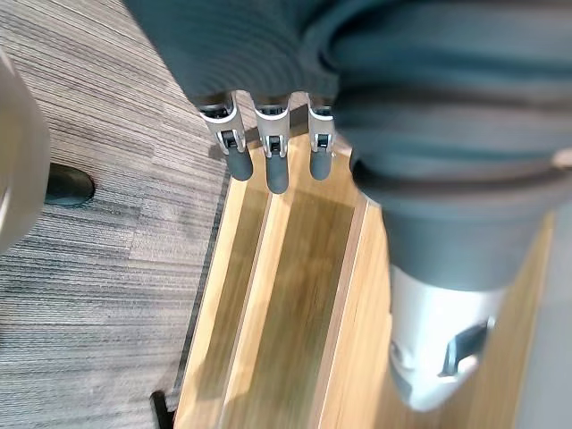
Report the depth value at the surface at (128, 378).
approx. 52.7 centimetres
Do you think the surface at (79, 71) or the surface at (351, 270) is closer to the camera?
the surface at (351, 270)
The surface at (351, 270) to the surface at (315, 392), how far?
approx. 9.7 centimetres
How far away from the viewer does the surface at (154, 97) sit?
approx. 51.1 centimetres
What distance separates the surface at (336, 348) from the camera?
approx. 19.8 centimetres
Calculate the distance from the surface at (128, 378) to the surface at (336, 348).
approx. 53.0 centimetres
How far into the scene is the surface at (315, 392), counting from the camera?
approx. 20.3 centimetres
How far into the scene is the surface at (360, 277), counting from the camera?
approx. 19.8 centimetres
